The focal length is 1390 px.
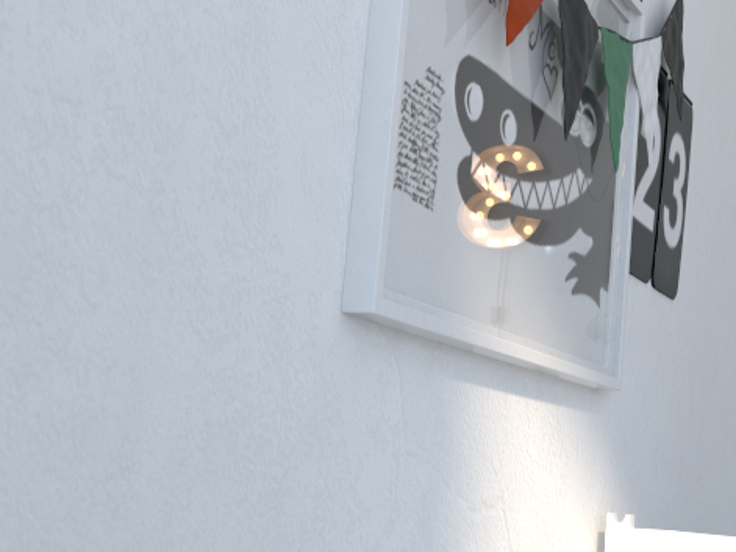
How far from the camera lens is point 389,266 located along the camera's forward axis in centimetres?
111

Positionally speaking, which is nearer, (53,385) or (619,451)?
(53,385)

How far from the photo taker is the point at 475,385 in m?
1.34

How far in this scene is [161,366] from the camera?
0.87m

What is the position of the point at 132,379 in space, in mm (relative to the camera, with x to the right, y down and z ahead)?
(-142, 62, 846)

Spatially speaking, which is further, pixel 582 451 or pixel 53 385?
pixel 582 451

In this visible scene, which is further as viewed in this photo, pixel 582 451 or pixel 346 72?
pixel 582 451

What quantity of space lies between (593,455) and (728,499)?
84 cm

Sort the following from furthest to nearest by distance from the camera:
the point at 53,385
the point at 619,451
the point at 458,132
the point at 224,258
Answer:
the point at 619,451 → the point at 458,132 → the point at 224,258 → the point at 53,385

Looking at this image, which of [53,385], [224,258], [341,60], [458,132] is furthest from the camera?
[458,132]

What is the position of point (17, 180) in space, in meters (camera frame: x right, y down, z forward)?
(-0.19, -0.05, 0.75)

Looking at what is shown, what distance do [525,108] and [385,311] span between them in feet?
1.25

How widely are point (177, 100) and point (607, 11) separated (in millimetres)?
870

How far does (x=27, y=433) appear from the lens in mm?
762

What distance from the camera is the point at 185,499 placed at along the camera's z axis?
2.95 ft

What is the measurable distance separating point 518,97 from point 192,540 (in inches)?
24.7

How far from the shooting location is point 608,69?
5.19 feet

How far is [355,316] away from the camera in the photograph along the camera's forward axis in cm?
111

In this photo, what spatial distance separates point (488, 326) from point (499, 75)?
238 mm

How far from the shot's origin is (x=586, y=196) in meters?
1.57

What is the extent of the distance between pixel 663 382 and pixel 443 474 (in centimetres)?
80

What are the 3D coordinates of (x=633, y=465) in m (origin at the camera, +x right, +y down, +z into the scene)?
(0.36, 0.26, 1.86)

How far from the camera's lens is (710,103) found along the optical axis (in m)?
2.23
